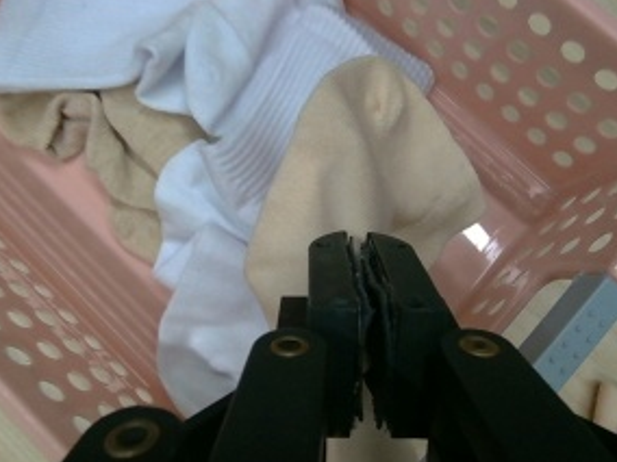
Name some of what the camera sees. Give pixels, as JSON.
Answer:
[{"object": "beige sock", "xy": [366, 165]}]

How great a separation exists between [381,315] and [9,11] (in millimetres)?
240

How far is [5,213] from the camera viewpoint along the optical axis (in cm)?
21.9

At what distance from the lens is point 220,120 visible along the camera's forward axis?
0.195 metres

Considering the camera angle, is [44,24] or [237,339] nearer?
[237,339]

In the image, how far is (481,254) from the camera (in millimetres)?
218

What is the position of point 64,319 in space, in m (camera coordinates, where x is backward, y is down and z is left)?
(-0.187, 0.036, 0.097)

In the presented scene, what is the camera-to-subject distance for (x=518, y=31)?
17.5 centimetres

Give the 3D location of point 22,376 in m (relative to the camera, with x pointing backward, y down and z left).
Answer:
(-0.137, 0.043, 0.084)

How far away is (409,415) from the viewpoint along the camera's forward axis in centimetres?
8.0

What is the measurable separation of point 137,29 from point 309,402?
22.1 centimetres

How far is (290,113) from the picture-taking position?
207mm

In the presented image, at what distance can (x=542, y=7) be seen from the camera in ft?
0.526

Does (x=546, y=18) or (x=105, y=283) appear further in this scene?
(x=105, y=283)

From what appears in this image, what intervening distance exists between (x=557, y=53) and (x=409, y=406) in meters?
0.148

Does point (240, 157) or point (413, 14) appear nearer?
point (240, 157)

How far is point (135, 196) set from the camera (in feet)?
0.676
